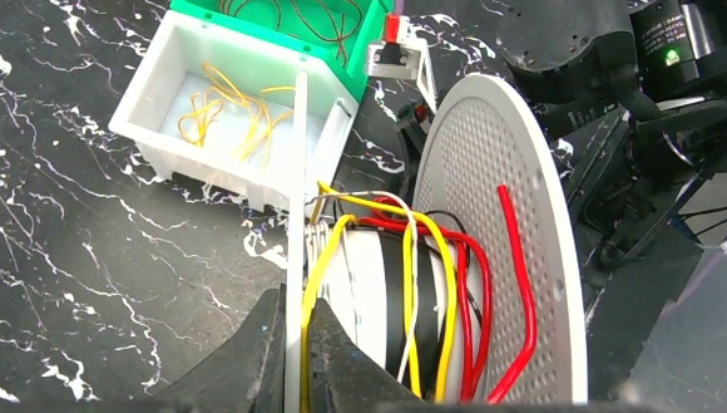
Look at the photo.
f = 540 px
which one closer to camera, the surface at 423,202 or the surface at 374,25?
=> surface at 423,202
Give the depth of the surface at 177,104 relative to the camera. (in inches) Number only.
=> 19.9
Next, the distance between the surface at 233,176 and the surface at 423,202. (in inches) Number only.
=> 8.7
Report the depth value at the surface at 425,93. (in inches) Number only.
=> 16.3
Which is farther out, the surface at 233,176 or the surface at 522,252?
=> surface at 233,176
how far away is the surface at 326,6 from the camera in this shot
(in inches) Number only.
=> 22.1
